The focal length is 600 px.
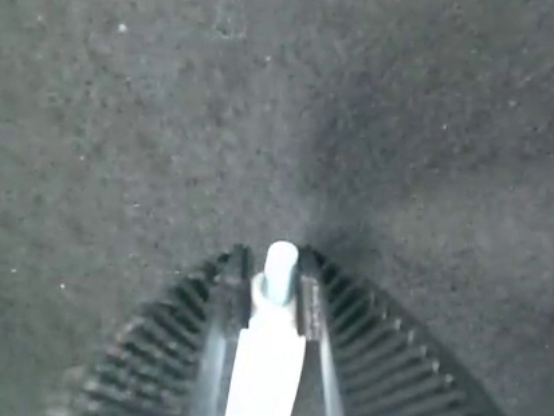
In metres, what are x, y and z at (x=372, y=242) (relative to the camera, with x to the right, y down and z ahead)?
(0.022, 0.008, 0.141)

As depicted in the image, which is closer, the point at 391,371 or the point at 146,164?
the point at 391,371

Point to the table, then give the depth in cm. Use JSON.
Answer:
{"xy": [491, 67], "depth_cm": 12.2}

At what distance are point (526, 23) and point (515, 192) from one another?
0.120ft

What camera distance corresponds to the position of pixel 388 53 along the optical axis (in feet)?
0.407

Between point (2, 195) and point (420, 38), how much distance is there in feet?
0.337

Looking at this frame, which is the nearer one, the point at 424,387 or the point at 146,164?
the point at 424,387

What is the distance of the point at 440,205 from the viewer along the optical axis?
0.444ft

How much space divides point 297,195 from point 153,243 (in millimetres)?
37

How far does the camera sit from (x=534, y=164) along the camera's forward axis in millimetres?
129

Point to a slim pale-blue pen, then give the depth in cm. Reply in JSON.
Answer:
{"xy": [263, 362], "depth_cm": 14.1}

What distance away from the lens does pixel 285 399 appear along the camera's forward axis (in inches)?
5.81

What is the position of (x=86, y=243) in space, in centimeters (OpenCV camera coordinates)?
(-4.6, 0.8, 15.1)

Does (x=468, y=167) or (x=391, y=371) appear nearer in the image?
(x=391, y=371)

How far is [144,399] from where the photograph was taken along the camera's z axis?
9.1 centimetres

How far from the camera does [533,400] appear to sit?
0.152m

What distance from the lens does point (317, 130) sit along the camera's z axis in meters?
0.132

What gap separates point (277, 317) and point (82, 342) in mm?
57

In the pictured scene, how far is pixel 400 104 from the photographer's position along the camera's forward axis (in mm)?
128
